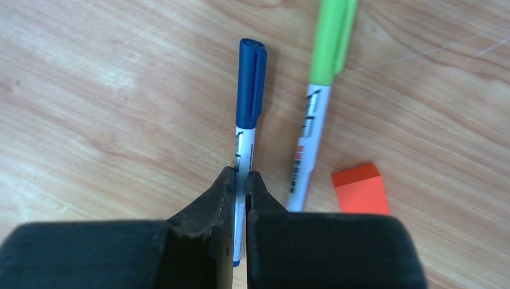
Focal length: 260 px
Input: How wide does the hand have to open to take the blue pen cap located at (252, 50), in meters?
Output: 0.012 meters
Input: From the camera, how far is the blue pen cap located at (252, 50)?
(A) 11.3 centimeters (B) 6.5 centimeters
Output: A
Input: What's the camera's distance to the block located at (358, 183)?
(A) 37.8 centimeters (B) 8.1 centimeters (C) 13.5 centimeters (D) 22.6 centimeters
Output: C
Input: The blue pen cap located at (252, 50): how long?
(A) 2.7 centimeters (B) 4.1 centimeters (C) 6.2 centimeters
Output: B
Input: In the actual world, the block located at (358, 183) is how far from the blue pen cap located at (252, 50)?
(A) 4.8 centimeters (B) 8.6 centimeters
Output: B
